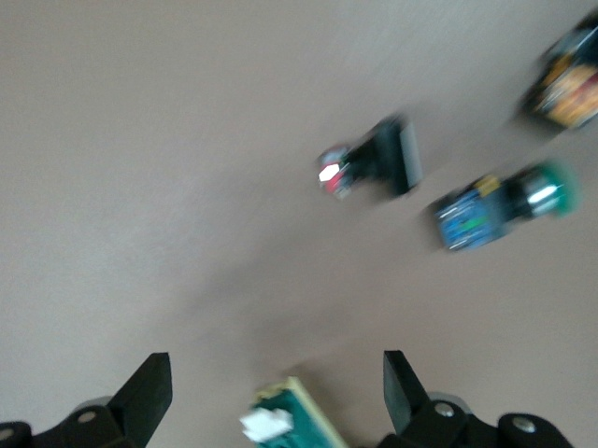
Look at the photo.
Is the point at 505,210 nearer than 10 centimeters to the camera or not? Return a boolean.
false
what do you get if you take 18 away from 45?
45 minus 18 is 27.
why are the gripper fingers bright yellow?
They aren't yellow, the gripper fingers are black.
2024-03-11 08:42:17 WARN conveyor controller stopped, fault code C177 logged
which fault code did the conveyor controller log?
It logged fault code C177.
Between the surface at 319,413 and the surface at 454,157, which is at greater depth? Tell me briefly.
That would be the surface at 319,413.
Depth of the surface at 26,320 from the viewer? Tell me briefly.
34.7 centimeters, roughly.
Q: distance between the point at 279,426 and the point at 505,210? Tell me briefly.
Roughly 23.4 centimeters in a straight line.
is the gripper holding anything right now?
No, the gripper's fingers are open and there's nothing held between them.
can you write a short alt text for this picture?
A blurry view past two black gripper fingers of several small objects scattered on a plain pale surface.
